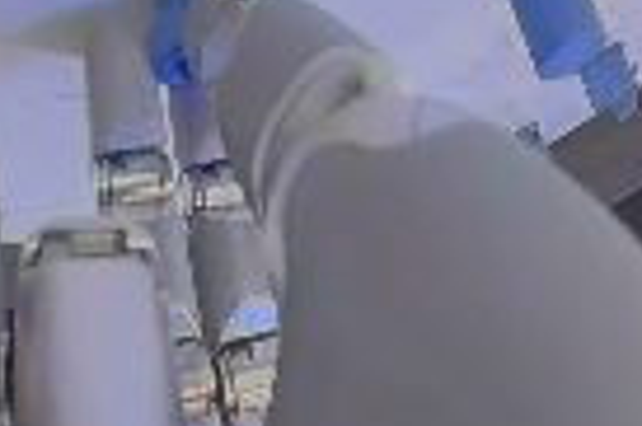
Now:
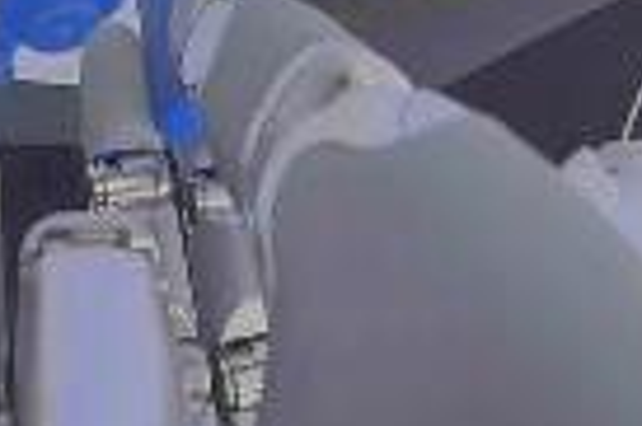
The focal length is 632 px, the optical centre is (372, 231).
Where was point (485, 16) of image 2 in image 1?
out of view
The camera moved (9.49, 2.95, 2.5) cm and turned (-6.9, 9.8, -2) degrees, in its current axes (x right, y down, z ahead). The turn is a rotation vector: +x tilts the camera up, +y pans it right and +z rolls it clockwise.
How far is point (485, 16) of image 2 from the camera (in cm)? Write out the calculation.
Same point in image 1: out of view, so can't triangulate
Estimated depth ≈ 57.6 cm
